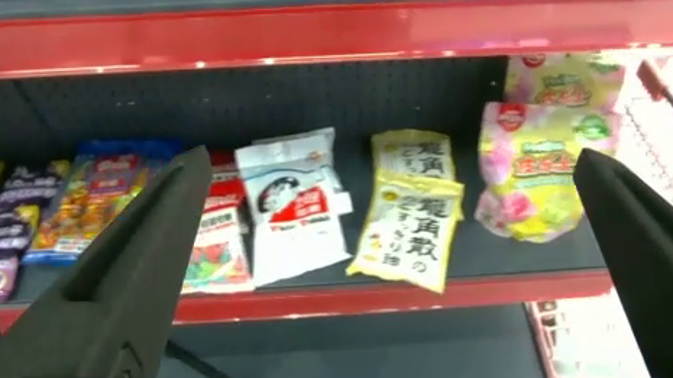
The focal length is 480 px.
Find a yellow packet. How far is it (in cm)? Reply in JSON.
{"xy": [405, 242], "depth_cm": 66.8}
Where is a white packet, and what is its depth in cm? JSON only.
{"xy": [300, 245], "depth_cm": 66.9}
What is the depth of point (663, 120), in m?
0.632
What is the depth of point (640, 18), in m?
0.355
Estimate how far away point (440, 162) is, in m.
0.772
